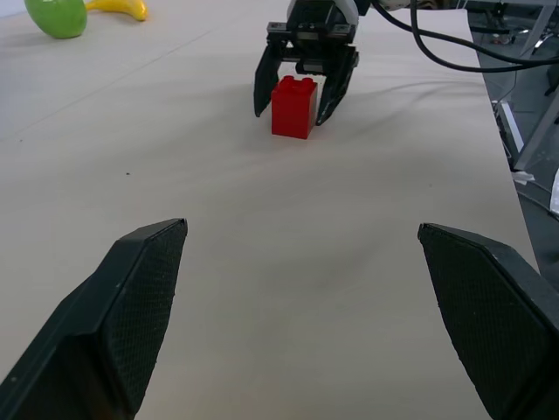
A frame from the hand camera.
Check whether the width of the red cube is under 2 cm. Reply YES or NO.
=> NO
